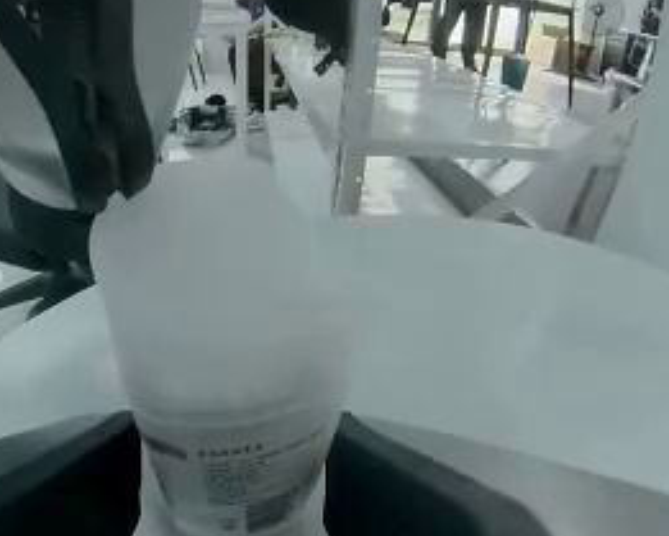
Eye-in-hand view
Question: Depth reading at pixel (398, 224), in inches? Tell me briefly.
Answer: Roughly 10.1 inches from the viewpoint.

Question: Please tell me the depth of pixel (21, 252) as seen from the camera. Give it in inches. Tell me briefly.
Answer: Close to 21.8 inches.

Question: Quick sanity check: pixel (470, 332) more than 15 inches out from the camera? Answer yes or no.
Answer: No

Question: Report the point-to-point distance between pixel (380, 314) and pixel (21, 252). Give it in inches. Tell me briefly.
Answer: Looks like 27.0 inches.

